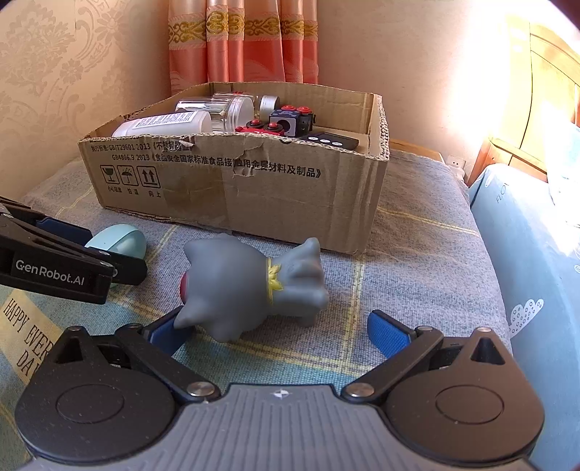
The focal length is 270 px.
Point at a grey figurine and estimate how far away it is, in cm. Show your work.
Position in the image: (232, 287)
Edge pixels: (181, 286), (327, 292)
Apparent span = √((327 - 181)² + (292 - 286)²) = 146 px
Actual span ≈ 7.2 cm
Distance = focal length × actual span / apparent span = 270 × 7.2 / 146 = 13.3 cm
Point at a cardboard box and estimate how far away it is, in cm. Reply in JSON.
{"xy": [282, 188], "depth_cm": 16.2}
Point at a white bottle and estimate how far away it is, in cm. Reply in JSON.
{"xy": [188, 123], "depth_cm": 18.6}
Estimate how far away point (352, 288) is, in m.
0.173
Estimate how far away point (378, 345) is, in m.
0.118
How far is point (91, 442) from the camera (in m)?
0.032
